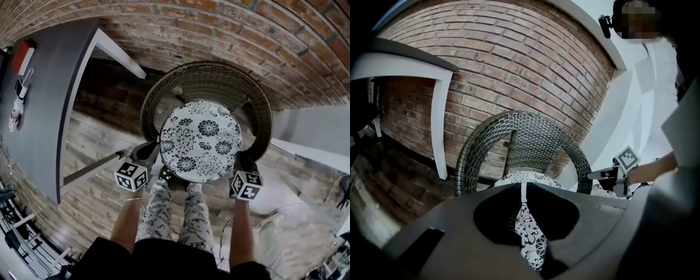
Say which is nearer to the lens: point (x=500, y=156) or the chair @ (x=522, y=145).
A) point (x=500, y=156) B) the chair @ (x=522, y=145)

B) the chair @ (x=522, y=145)

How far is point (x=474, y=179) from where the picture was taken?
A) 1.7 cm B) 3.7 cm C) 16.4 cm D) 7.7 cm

C) 16.4 cm

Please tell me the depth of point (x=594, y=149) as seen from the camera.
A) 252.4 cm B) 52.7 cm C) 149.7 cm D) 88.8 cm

B) 52.7 cm

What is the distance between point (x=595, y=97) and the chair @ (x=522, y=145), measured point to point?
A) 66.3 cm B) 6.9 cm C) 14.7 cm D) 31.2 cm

A) 66.3 cm

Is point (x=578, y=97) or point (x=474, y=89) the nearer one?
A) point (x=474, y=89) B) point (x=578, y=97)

A) point (x=474, y=89)

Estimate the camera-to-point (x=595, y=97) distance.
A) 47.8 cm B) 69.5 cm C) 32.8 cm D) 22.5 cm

A) 47.8 cm

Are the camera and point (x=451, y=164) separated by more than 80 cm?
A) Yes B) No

B) No

